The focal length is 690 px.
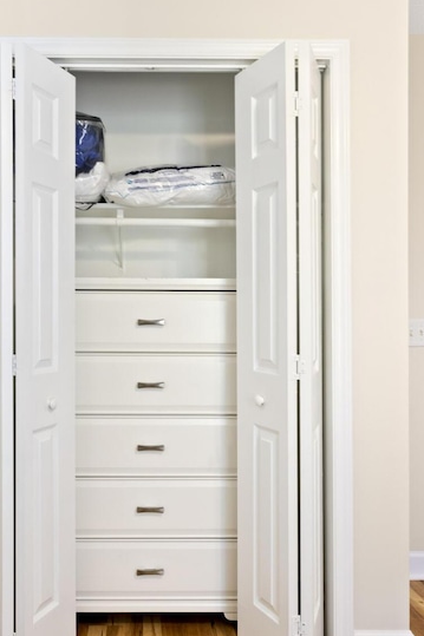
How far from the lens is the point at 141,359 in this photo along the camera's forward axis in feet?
8.78

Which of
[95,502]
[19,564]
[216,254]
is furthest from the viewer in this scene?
[216,254]

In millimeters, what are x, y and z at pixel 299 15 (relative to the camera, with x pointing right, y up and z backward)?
(301, 1059, -2479)

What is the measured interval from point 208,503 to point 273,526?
435 mm

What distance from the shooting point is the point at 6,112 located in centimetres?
210

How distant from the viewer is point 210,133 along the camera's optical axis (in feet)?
10.6

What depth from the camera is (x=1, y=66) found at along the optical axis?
2106 millimetres

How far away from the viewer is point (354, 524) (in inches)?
97.1

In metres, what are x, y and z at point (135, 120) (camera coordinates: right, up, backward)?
(-0.36, 0.91, -3.21)

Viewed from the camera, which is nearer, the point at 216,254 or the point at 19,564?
the point at 19,564

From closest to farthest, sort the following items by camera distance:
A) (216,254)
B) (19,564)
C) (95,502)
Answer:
(19,564) < (95,502) < (216,254)

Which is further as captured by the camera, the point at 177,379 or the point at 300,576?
the point at 177,379

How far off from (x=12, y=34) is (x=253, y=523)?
6.23 ft

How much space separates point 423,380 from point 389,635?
129 cm

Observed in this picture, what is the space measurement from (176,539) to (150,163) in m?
1.67

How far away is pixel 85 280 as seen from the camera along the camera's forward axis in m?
2.63

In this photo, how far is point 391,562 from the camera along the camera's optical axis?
2.48 metres

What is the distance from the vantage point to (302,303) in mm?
2225

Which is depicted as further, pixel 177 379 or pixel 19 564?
pixel 177 379

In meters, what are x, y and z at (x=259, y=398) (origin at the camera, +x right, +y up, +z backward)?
(0.16, -0.27, -2.38)

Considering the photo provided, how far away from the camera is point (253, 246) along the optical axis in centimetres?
241

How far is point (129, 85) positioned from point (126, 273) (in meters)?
0.87

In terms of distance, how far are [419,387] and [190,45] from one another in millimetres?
1908
